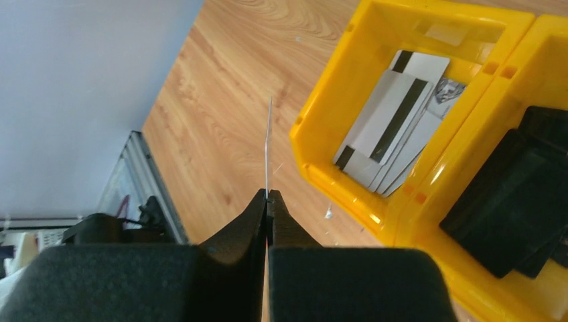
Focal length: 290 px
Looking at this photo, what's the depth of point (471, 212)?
Estimated at 8.9 inches.

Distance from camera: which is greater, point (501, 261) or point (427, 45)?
point (427, 45)

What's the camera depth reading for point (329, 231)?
It's 12.3 inches away.

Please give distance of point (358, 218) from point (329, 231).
I'd say 2.4 inches.

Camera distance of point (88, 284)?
The camera is 1.2 inches from point (88, 284).

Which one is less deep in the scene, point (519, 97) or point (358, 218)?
The closer one is point (519, 97).

